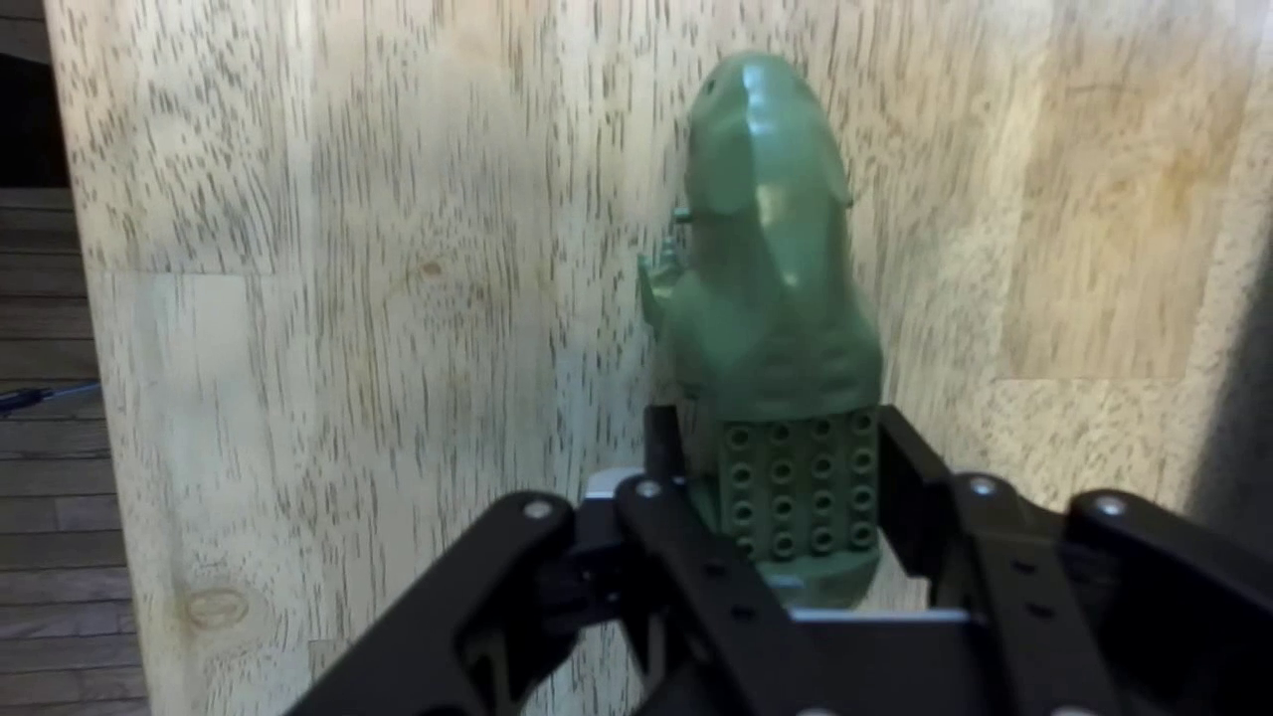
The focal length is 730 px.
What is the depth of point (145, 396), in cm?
17.3
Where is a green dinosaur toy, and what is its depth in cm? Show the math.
Pixel: (753, 306)
Endpoints: (669, 355), (867, 315)
Size in pixels = √((867 - 669)² + (355 - 315)²) = 202 px
Actual size ≈ 3.8 cm
Distance = focal length × actual size / size in pixels = 730 × 3.8 / 202 = 13.7 cm
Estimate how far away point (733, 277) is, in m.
0.13
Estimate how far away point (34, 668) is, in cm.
108.7
